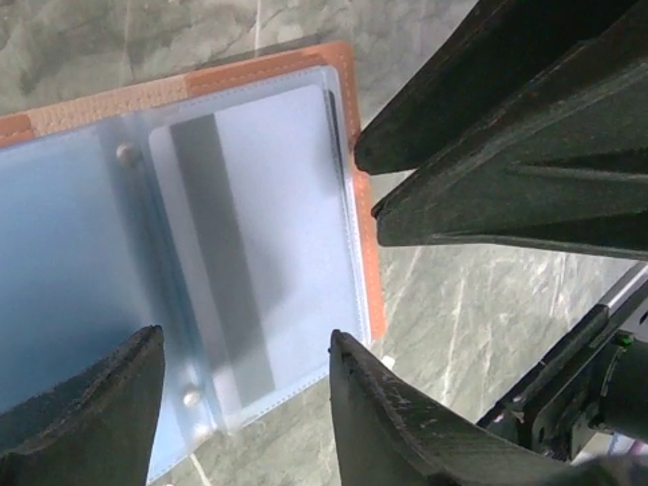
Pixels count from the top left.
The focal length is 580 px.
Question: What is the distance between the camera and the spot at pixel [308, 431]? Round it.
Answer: 8 inches.

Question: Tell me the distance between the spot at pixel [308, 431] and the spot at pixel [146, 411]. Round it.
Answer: 4 inches.

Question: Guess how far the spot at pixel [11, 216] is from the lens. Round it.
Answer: 5 inches.

